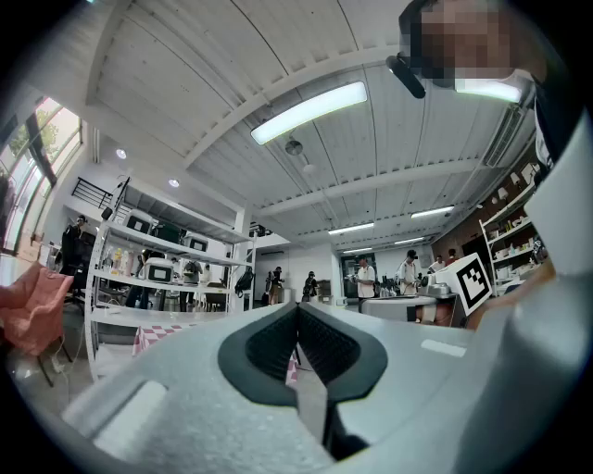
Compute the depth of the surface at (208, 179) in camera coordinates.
2.24 m.
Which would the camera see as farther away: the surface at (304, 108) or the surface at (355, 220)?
The surface at (355, 220).
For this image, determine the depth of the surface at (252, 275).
2.12 m.
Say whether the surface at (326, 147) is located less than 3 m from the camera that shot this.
Yes.
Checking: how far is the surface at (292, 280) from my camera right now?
5.82 m.
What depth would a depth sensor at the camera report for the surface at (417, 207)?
3.33 m.
